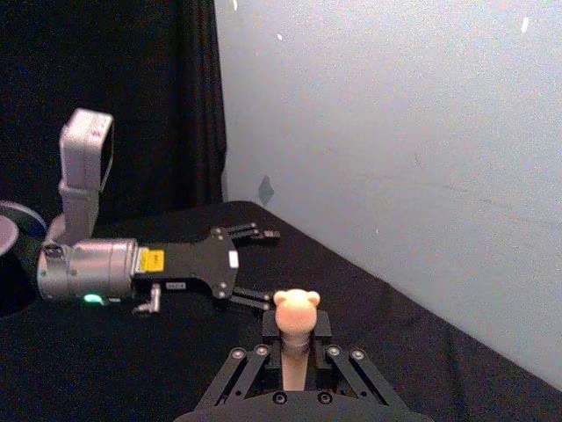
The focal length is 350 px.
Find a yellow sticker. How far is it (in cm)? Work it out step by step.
Pixel: (151, 258)
Opposite edges: (140, 261), (163, 261)
Size in the image = 163 - 140 = 23 px
True size ≈ 2.1 cm
Depth = focal length * true size / size in the image = 350 * 2.1 / 23 = 32.0 cm
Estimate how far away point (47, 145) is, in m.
0.771
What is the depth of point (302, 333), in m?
0.139
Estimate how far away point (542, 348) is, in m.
0.378
